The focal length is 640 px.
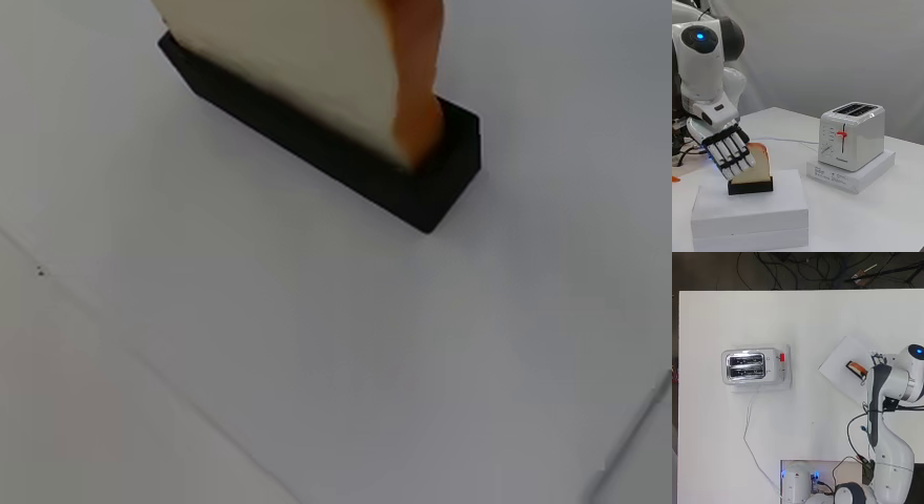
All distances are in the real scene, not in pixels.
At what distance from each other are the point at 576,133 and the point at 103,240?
0.592 ft

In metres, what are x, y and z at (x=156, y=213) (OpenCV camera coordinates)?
(-0.071, -0.015, 0.250)

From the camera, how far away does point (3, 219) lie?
0.874 feet

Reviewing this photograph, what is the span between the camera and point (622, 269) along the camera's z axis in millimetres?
201

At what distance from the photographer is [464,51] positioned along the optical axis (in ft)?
0.809

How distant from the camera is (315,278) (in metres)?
0.224

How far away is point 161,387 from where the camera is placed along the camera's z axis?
0.223 meters

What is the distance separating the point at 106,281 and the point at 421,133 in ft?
0.439

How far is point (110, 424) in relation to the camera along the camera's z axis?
0.222 m

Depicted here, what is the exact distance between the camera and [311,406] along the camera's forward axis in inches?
8.18

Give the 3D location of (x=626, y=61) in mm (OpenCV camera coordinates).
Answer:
(102, -68, 228)

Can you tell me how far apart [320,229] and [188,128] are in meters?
0.076

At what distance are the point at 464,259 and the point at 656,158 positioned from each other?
71mm

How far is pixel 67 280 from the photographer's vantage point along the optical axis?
0.248m

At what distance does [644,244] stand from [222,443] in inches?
5.90

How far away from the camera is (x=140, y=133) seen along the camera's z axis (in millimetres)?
267

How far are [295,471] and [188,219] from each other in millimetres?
103

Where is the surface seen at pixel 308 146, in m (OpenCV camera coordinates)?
(-0.011, -0.038, 0.227)
